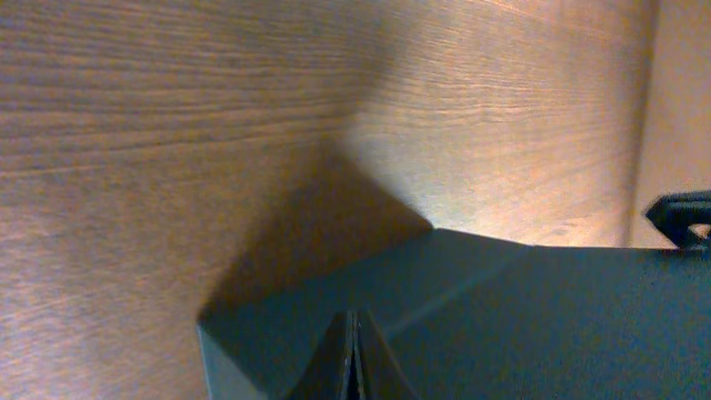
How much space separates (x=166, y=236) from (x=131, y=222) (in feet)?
0.05

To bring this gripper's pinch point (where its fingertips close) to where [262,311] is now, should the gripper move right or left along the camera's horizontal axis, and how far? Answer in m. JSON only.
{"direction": "left", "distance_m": 0.050}

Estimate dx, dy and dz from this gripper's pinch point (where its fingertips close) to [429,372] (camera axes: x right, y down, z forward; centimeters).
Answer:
(2.7, 2.6, 3.1)

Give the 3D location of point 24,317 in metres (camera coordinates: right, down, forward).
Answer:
(-0.132, 0.046, 0.143)

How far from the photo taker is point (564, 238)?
527mm

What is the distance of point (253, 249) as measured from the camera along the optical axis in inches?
8.02

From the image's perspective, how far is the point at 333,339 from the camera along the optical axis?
7.5cm

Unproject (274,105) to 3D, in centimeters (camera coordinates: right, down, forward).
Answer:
(-4.5, -5.3, 20.1)

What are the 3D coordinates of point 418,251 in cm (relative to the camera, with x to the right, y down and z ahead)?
(4.5, 3.6, 26.0)

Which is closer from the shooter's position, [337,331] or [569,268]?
[337,331]

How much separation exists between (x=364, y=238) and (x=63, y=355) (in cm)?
17.4

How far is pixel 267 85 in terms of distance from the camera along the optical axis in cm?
19.6

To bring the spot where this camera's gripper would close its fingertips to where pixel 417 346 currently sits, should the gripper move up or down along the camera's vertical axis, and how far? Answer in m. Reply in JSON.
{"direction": "down", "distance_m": 0.025}

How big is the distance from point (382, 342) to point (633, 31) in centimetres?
79.9

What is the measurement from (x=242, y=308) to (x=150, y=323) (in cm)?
4.6

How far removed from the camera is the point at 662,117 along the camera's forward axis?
0.76m

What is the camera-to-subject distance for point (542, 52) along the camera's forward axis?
40.5cm

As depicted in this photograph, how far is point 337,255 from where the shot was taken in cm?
24.5

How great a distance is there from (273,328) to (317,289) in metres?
0.05

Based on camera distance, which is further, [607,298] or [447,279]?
[447,279]

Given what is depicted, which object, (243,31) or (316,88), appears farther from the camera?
(316,88)

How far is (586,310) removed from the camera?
0.15 metres

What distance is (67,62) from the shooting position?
141 millimetres

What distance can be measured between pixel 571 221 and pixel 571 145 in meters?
0.12

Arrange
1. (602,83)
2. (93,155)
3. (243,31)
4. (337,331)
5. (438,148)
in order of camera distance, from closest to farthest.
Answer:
(337,331) < (93,155) < (243,31) < (438,148) < (602,83)

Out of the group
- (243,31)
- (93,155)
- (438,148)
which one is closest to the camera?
(93,155)

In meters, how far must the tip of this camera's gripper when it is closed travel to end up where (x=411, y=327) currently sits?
0.07
